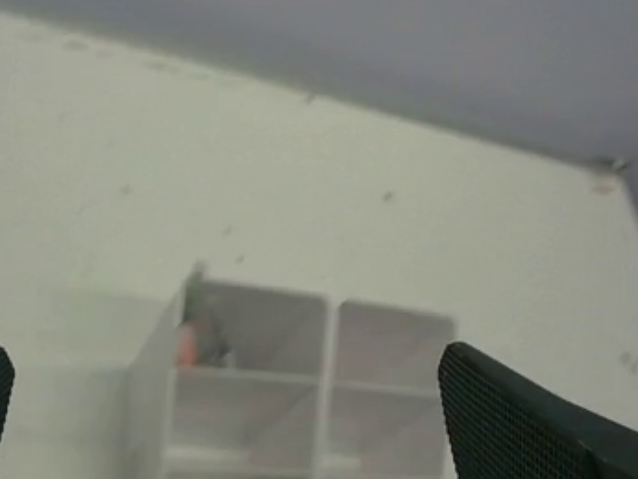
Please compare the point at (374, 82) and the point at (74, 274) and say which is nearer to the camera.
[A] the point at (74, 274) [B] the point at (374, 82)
A
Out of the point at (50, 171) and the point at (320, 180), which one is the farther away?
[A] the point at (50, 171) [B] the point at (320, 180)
B
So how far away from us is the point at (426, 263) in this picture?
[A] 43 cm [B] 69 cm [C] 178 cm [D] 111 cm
B
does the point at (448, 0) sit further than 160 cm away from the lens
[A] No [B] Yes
A
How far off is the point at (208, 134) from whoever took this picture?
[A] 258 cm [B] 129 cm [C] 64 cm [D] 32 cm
C
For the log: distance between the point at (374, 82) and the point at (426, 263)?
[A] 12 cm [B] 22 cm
B
